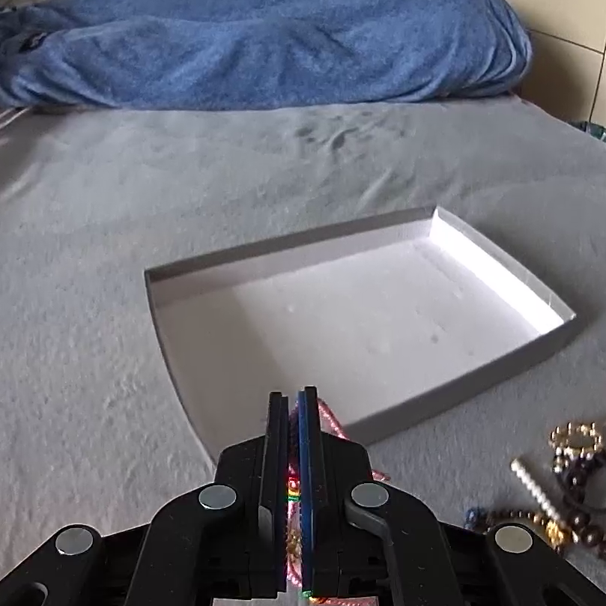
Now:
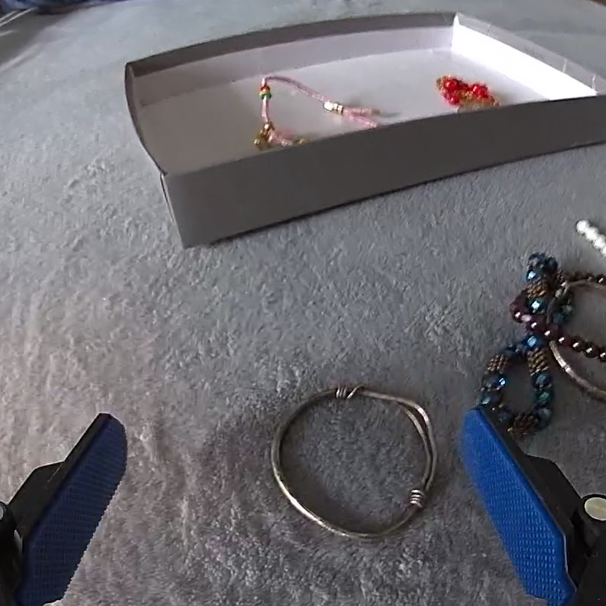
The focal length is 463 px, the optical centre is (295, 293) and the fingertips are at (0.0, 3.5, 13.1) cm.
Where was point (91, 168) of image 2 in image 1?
[123, 387]
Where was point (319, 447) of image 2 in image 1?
out of view
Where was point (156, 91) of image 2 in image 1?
[169, 293]
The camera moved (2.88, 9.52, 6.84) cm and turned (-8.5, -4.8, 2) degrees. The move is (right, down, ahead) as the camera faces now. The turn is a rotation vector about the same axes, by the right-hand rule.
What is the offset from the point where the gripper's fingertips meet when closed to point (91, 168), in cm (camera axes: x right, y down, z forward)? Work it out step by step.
Same point in image 1: (123, 387)
Lens distortion: too large to triangulate
Depth by eye ≈ 24.5 cm
Right of the camera ≈ -11.9 cm
Down from the camera ≈ -7.3 cm
From the fingertips = (right, down, depth) − fingertips = (-11.9, -7.3, 24.5) − (0.0, 3.5, 13.1) = (-11.9, -10.8, 11.4) cm
Between the fingers? no
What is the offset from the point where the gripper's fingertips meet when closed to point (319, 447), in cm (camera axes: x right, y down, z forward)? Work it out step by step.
Same point in image 1: out of view, so can't triangulate
Depth by eye ≈ 12.6 cm
Right of the camera ≈ 0.7 cm
Down from the camera ≈ 4.4 cm
From the fingertips = (right, down, depth) − fingertips = (0.7, 4.4, 12.6) − (0.0, 3.5, 13.1) = (0.7, 0.9, -0.5) cm
Between the fingers? yes
